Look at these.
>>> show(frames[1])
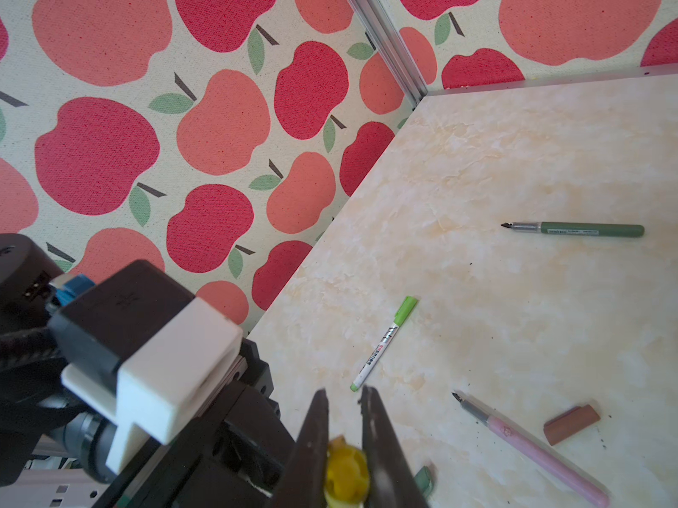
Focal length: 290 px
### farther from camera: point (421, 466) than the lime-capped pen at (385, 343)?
No

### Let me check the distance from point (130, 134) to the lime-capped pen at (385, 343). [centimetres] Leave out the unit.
51.5

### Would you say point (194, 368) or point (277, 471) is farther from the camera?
point (277, 471)

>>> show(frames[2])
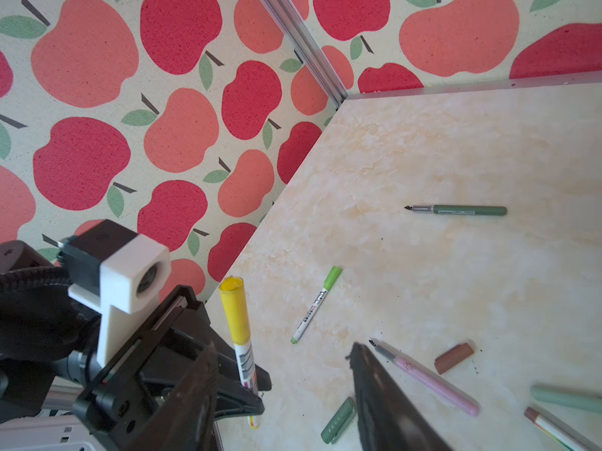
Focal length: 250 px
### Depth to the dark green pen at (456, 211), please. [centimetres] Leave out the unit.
35.6

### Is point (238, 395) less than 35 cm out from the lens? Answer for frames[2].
Yes

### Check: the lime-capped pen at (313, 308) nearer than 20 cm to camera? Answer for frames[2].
No

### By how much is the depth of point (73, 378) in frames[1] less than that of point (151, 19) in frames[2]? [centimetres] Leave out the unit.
36.6

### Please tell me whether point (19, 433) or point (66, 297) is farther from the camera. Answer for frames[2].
point (19, 433)

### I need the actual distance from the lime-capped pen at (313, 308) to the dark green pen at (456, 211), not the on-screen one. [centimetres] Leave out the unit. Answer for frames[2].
25.2

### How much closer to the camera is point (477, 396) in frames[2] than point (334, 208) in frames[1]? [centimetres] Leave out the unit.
42.5

